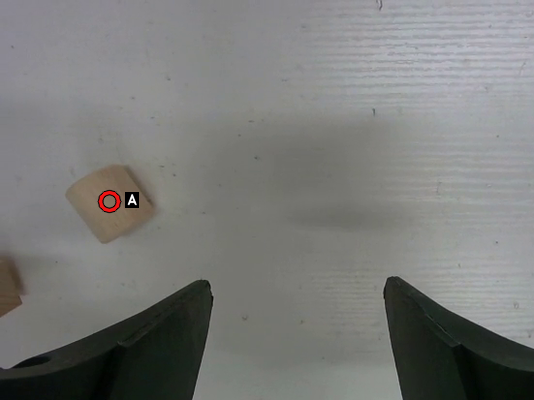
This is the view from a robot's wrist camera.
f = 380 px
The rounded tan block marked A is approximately 2.9 cm in width.
